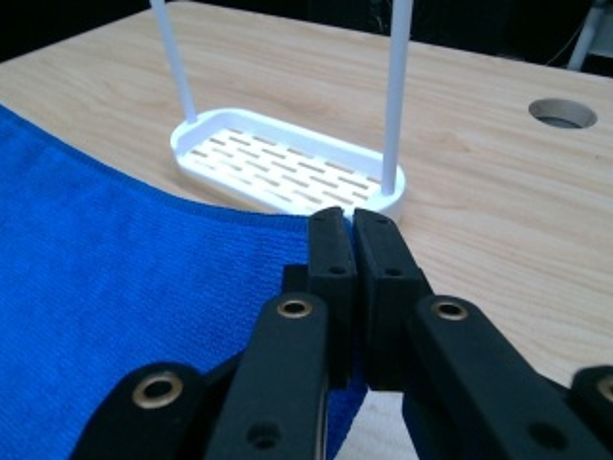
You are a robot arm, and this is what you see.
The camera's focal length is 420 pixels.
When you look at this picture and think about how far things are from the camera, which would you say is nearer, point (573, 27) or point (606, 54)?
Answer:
point (606, 54)
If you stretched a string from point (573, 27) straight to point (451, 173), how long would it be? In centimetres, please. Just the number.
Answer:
174.6
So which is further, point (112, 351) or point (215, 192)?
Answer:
point (215, 192)
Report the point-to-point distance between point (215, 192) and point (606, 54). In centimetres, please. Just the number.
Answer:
153.9
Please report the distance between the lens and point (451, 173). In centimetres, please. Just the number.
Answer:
27.9
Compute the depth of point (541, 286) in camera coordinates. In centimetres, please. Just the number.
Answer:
20.7
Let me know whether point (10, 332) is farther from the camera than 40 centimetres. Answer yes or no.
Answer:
no
